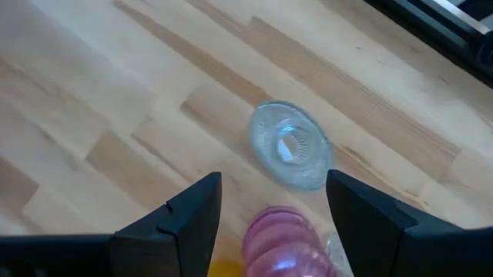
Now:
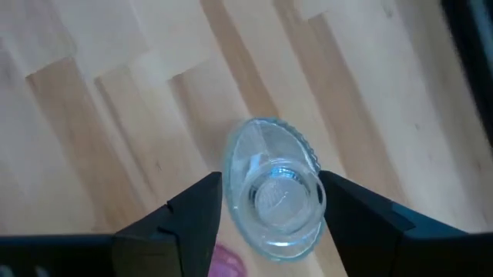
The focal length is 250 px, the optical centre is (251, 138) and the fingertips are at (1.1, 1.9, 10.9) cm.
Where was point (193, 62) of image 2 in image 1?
[190, 89]
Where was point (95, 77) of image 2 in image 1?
[131, 134]
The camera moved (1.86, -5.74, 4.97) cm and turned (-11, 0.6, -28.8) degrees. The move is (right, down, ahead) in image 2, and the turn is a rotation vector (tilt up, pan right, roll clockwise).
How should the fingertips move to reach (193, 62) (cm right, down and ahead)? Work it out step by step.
In image 1: (190, 89)
Lens distortion: small
Corrected for the turn = (190, 89) rotated by (11, -0.6, 28.8) degrees = (229, 12)
Disparity in y = 12 − 62 = -50 px
Pixels from centre = 12 − 138 = -126 px
Depth = (focal length × move down − pixels from centre × move ahead) ÷ disparity = (250 × (-5.74) − (-126) × 4.97) ÷ (-50) = (-1435 − (-626.22)) ÷ (-50) = -808.78 ÷ (-50) = 16.2 cm
Right of the camera = (x − centre x) × depth ÷ focal length = (193 − 251) × 16.2 ÷ 250 = -3.8 cm
Down from the camera = (y − centre y) × depth ÷ focal length = (62 − 138) × 16.2 ÷ 250 = -4.9 cm
From the fingertips = (right, down, depth) − fingertips = (-3.8, -4.9, 16.2) − (1.1, 1.9, 10.9) = (-4.9, -6.8, 5.3) cm
Between the fingers? no
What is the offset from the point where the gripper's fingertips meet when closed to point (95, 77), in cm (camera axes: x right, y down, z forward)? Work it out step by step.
In image 1: (131, 134)
Lens distortion: small
Corrected for the turn = (131, 134) rotated by (11, -0.6, 28.8) degrees = (152, 25)
Disparity in x = 152 − 95 = 57 px
Pixels from centre = 152 − 251 = -99 px
Depth = (focal length × move right − pixels from centre × move ahead) ÷ disparity = (250 × 1.86 − (-99) × 4.97) ÷ 57 = (465 − (-492.03)) ÷ 57 = 957.03 ÷ 57 = 16.8 cm
Right of the camera ≈ -10.6 cm
Down from the camera ≈ -4.2 cm
From the fingertips = (right, down, depth) − fingertips = (-10.6, -4.2, 16.8) − (1.1, 1.9, 10.9) = (-11.7, -6.1, 5.9) cm
Between the fingers? no
